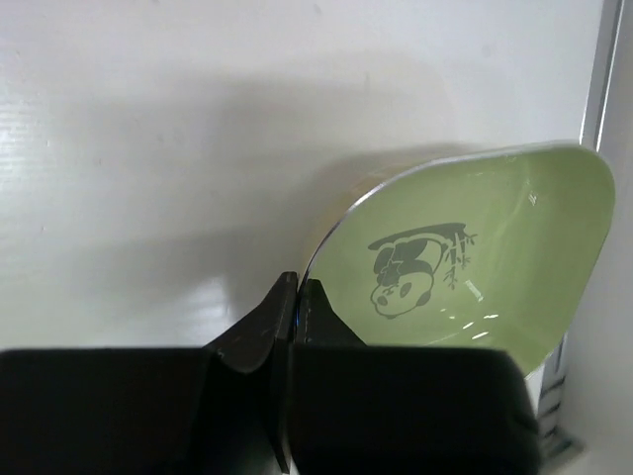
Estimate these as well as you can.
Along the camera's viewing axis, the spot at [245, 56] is 14.7 centimetres out.
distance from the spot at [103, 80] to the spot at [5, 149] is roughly 3.6 centimetres
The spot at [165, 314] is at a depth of 15.2 centimetres.
